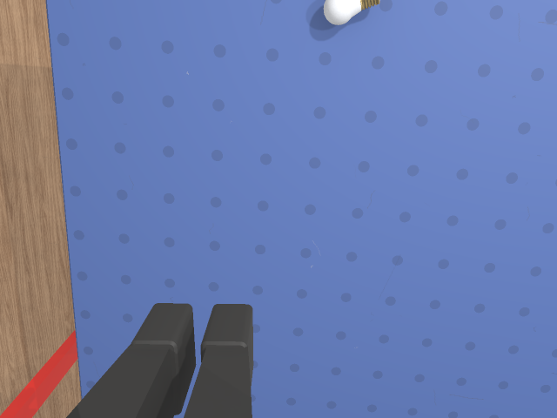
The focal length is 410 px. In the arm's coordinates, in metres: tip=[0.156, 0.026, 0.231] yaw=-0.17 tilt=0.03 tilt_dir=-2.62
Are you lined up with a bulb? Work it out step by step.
Bulb: pixel (345, 10)
Going straight down, the gripper lands at: (264, 162)
Offset right in the picture ≈ 0.050 m
Offset up in the picture ≈ 0.098 m
Picture right, in the arm's axes = (cos(yaw), sin(yaw)) = (cos(-0.17), sin(-0.17)) = (0.986, -0.169)
Picture up, in the arm's axes = (-sin(yaw), cos(yaw)) = (0.169, 0.986)
Move = offset right × picture right + offset up × picture up = 0.050 × (0.986, -0.169) + 0.098 × (0.169, 0.986) = (0.066, 0.088) m
New position = tip + move = (0.156, 0.026) + (0.066, 0.088) = (0.222, 0.114) m
Distance to move = √(0.066² + 0.088²) = 0.110 m
Lined up (within 0.02 m)? 0.110 ≥ 0.02, so no
